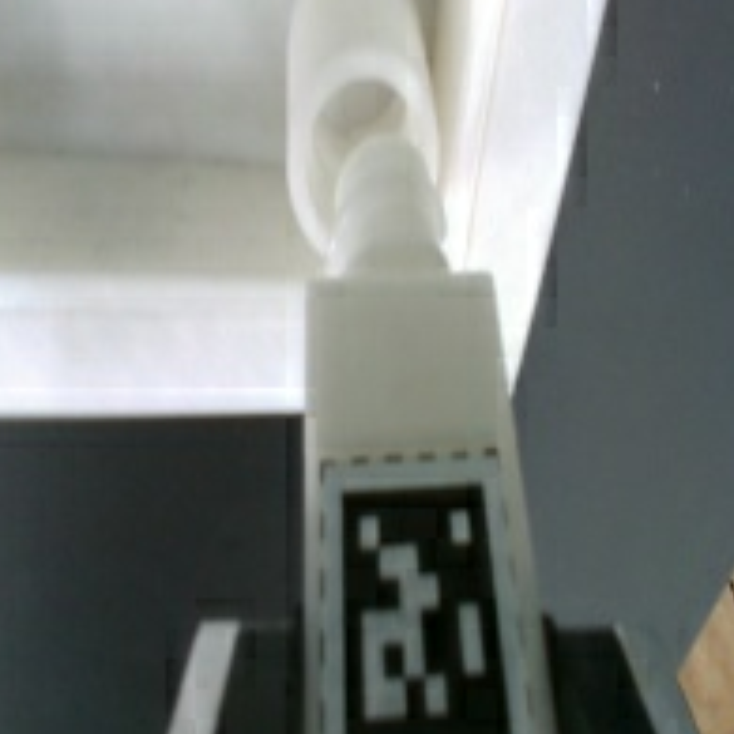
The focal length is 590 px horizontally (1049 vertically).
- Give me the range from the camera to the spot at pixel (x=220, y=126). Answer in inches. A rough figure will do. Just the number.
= 6
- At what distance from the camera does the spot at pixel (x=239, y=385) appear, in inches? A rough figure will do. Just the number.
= 6
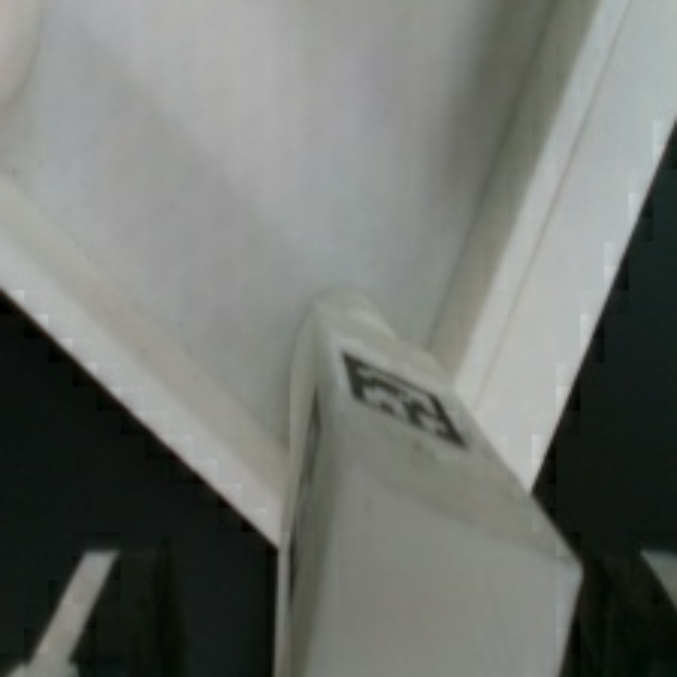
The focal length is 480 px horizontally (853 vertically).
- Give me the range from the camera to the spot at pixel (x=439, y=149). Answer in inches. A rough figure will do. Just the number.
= 6
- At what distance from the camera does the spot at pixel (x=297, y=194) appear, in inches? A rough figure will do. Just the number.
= 5
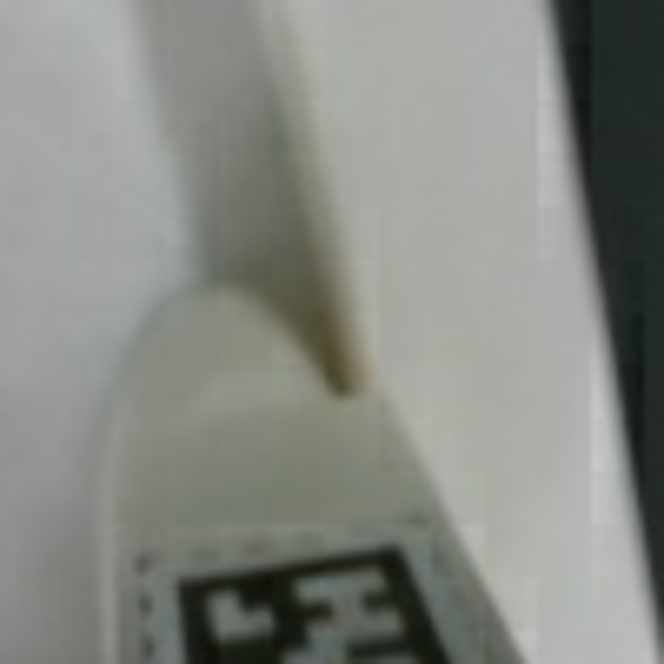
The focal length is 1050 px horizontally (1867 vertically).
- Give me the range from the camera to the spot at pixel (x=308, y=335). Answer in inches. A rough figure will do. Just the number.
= 6
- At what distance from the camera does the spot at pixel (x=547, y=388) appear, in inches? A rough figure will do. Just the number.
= 5
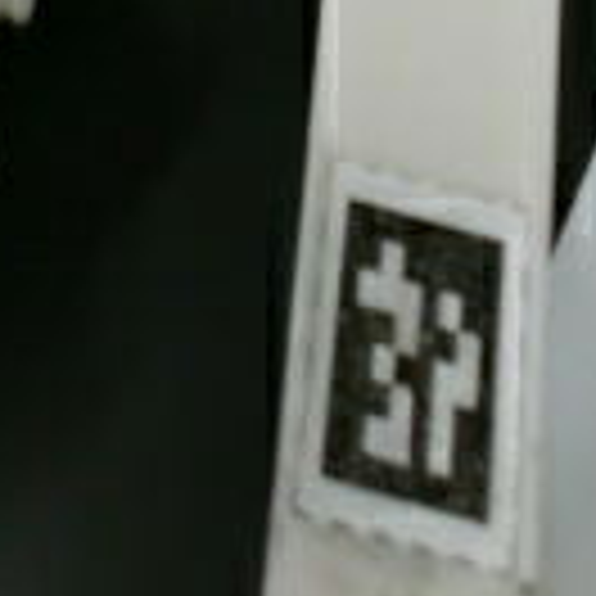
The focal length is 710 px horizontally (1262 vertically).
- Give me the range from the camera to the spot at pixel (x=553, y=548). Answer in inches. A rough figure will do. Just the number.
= 4
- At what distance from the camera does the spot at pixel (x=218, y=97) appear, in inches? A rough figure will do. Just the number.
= 5
